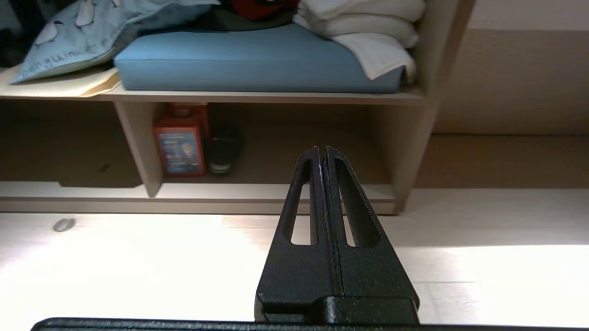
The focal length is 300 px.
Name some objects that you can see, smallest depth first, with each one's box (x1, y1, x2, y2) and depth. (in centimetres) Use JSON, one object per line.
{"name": "white folded blanket", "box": [293, 16, 416, 83], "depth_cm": 72.8}
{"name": "blue foam cushion", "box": [115, 24, 403, 93], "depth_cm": 73.4}
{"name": "blue penguin pillow", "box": [12, 0, 219, 83], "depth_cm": 78.7}
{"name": "white folded blanket", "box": [293, 9, 419, 48], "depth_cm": 80.2}
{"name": "red box", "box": [154, 105, 208, 177], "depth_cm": 94.8}
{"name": "small metal disc", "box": [52, 218, 76, 232], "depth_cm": 95.2}
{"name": "wooden shelf unit", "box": [0, 0, 474, 214], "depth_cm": 108.4}

